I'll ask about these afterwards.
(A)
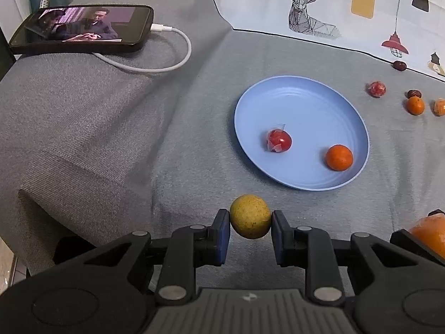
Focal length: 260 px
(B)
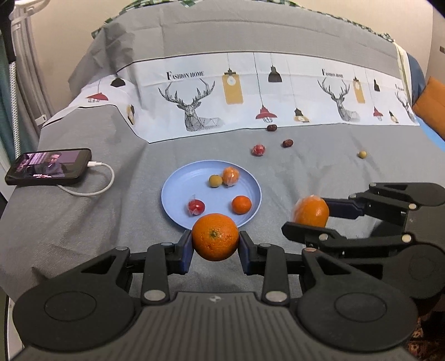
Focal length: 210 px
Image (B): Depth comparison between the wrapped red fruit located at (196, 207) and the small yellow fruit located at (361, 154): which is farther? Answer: The small yellow fruit
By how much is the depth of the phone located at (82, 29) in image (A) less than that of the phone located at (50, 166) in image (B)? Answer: 38 mm
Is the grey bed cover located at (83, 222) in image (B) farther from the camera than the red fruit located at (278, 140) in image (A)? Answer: No
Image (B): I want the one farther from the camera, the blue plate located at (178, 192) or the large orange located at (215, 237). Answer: The blue plate
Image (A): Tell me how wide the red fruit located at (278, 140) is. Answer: About 34 mm
